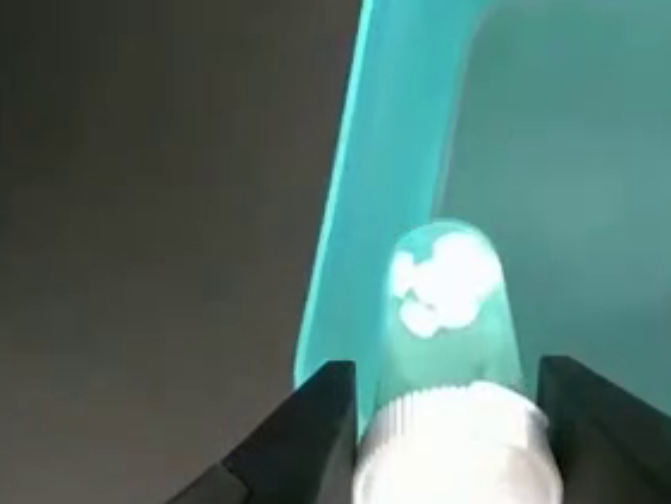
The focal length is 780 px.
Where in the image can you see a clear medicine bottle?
[450,409]

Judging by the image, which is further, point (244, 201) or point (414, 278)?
point (244, 201)

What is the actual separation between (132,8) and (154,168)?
0.155 ft

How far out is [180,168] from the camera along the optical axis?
22.1cm

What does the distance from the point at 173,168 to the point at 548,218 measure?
104 mm

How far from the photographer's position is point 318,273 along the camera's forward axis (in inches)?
5.48

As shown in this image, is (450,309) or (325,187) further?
(325,187)

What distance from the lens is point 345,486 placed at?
0.084m

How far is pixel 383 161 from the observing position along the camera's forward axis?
0.520ft

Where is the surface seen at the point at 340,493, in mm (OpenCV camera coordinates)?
(1, 26, 82)

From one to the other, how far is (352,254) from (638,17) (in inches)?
3.75

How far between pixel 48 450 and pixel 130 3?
131 millimetres

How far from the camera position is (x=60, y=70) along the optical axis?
0.771 feet

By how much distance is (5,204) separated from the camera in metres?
0.238

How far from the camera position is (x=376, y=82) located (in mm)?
149

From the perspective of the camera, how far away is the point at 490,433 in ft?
0.278

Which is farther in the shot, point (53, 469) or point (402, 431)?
point (53, 469)

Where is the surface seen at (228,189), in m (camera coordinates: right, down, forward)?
(-0.029, -0.017, 0.217)
